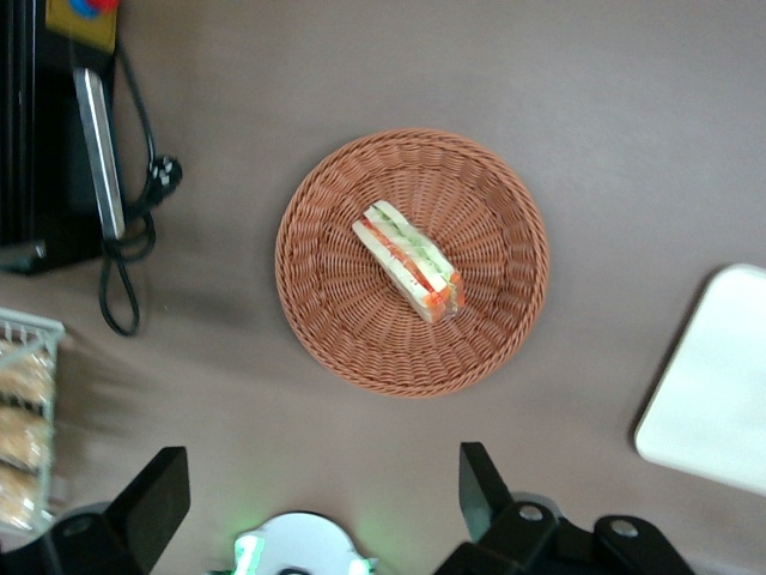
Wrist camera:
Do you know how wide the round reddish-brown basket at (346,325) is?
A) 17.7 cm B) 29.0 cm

B

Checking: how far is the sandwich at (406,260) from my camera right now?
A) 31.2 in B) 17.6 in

B

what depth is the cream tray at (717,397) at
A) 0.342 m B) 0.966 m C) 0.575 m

C

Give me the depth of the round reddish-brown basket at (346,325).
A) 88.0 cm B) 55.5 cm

B

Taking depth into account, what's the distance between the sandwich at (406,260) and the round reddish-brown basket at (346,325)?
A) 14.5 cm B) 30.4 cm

A

